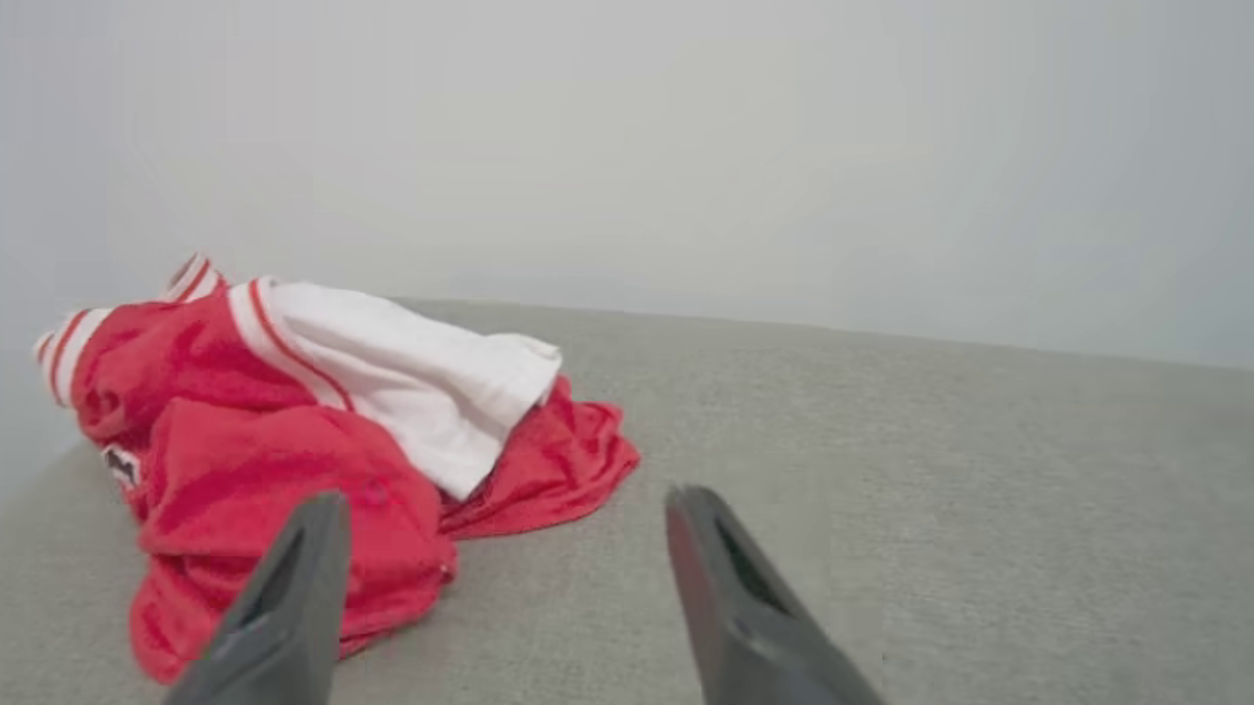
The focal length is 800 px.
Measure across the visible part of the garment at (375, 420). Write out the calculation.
Actual size ≈ 17.9 cm
Edges: (127, 504), (562, 358)
Apparent size = √((562 − 127)² + (504 − 358)²) = 459 px
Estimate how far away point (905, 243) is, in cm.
60.5
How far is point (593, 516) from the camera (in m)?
0.33
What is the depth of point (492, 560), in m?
0.31
